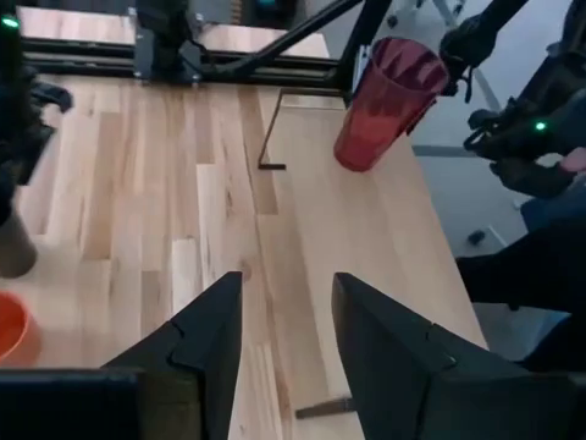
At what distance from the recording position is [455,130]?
7.755 feet

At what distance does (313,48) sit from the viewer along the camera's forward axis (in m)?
0.905

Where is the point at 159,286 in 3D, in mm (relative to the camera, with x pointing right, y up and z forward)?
(-192, -95, 552)

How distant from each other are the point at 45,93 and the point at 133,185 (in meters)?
0.256

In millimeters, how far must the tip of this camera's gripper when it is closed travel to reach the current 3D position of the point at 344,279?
15

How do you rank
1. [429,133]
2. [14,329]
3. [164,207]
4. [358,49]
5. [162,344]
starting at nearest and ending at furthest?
[162,344] → [14,329] → [164,207] → [358,49] → [429,133]

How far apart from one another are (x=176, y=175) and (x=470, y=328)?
0.484 meters

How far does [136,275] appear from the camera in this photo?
0.550 m

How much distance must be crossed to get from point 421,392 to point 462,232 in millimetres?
2046

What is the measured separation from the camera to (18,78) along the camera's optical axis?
324mm

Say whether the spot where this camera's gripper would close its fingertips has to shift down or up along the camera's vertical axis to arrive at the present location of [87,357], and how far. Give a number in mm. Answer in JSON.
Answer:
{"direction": "down", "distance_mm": 156}

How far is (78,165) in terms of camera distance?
0.614 meters

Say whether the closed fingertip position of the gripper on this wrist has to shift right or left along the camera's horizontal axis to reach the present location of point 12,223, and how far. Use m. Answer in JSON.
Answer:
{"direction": "left", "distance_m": 0.323}

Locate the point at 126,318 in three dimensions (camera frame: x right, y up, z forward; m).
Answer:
(-0.227, -0.134, 0.518)

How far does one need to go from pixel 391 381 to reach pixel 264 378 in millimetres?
497

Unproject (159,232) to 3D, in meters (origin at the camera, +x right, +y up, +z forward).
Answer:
(-0.206, -0.020, 0.593)

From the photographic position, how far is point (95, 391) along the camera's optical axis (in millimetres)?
33

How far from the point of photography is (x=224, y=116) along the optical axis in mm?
747

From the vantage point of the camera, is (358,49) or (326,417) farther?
(358,49)

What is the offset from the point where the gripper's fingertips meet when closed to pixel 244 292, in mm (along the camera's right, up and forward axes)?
(-73, -88, 473)

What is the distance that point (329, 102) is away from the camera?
0.842 meters

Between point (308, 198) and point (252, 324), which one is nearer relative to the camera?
point (308, 198)

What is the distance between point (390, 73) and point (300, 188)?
6.82 inches

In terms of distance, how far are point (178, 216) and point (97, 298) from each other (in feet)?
0.565

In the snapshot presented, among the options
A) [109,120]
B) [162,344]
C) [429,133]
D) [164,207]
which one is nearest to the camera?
[162,344]

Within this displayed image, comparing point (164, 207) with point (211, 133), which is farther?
point (211, 133)

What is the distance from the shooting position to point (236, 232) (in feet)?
2.062
